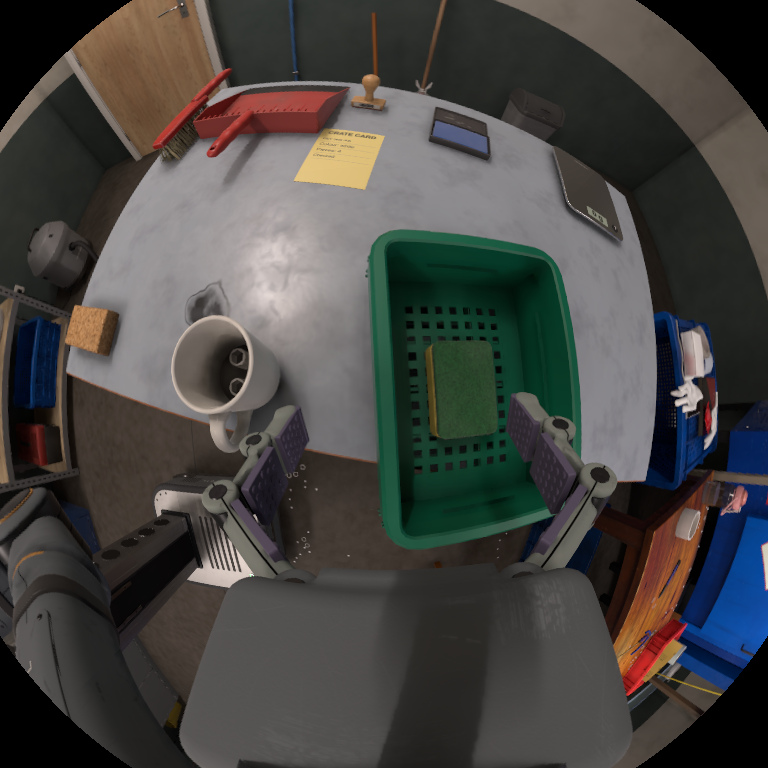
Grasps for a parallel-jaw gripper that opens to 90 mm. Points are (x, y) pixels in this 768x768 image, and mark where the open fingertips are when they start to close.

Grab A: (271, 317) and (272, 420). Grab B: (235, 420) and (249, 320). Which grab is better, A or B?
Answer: B

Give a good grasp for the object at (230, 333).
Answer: [[237, 415], [259, 335]]

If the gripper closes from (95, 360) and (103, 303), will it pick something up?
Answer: Yes

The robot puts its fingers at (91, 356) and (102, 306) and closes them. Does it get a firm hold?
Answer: Yes

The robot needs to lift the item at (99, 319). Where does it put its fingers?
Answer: [[87, 357], [101, 304]]

